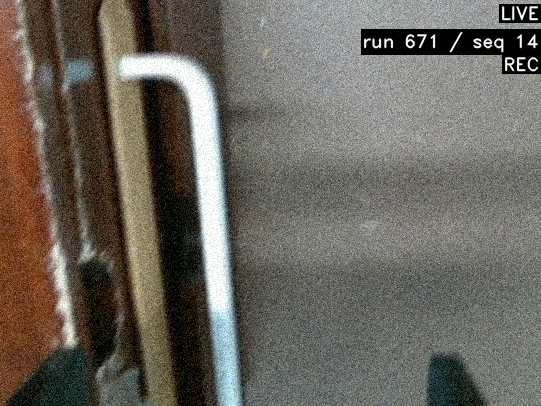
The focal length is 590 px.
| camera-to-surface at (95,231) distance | 19 cm |
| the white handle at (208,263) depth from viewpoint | 22 cm |
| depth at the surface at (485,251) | 37 cm |
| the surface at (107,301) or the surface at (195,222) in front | the surface at (107,301) |
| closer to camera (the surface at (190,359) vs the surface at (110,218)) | the surface at (110,218) |
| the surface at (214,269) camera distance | 22 cm |
